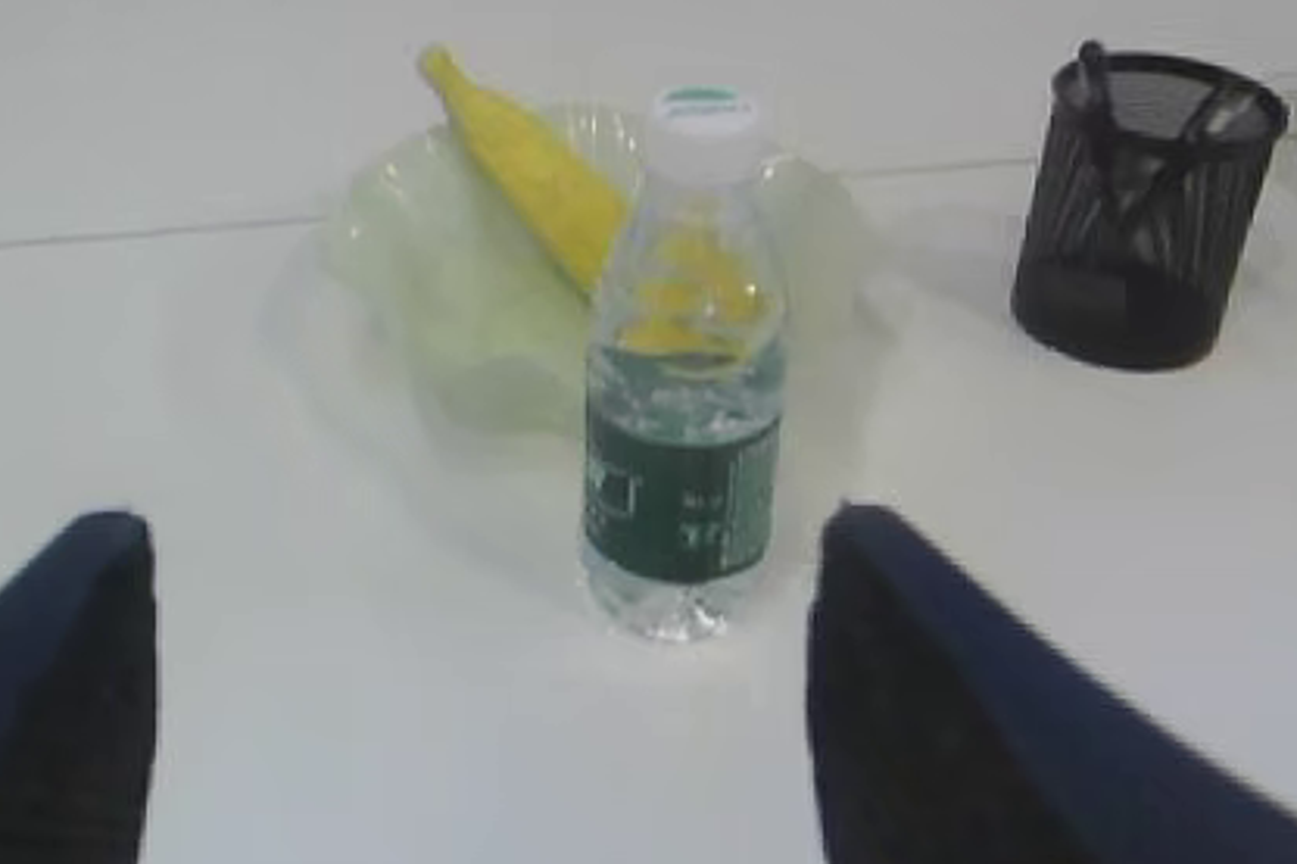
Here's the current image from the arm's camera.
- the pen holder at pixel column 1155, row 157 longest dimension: 12.1 cm
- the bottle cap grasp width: 3.1 cm
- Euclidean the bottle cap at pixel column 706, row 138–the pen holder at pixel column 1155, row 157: 24.1 cm
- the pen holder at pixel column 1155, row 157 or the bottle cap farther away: The pen holder
